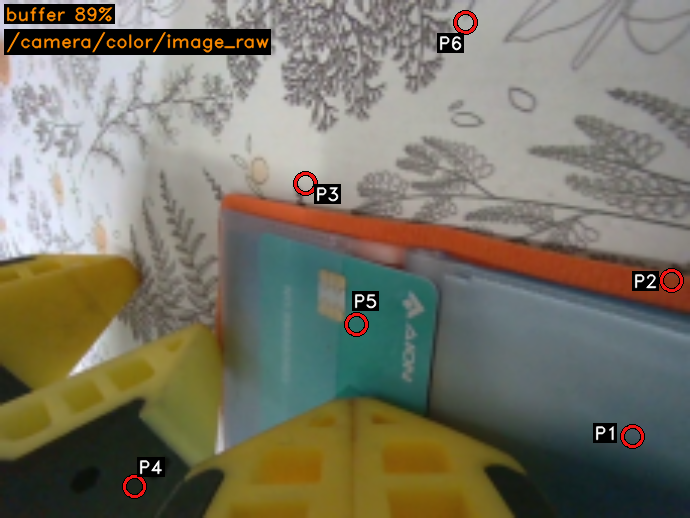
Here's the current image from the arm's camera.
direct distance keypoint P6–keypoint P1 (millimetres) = 76
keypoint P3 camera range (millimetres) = 108
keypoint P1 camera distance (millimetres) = 67
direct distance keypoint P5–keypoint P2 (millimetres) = 61
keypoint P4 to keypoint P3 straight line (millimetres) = 84
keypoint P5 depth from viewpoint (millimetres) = 99
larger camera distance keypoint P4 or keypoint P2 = keypoint P4
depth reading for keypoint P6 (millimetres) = 76
